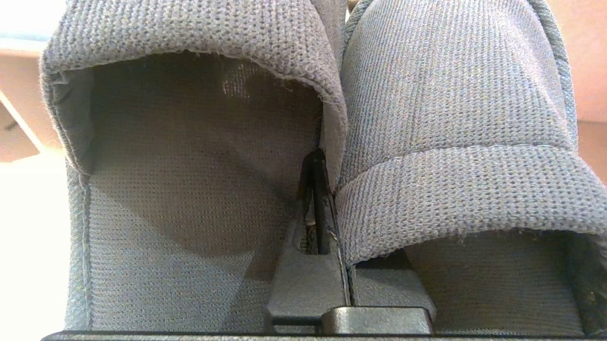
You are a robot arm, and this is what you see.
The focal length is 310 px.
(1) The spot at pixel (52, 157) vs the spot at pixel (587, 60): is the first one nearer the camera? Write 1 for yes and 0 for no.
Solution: 1
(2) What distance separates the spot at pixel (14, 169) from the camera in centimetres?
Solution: 86.6
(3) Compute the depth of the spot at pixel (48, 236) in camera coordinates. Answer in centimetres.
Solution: 78.5
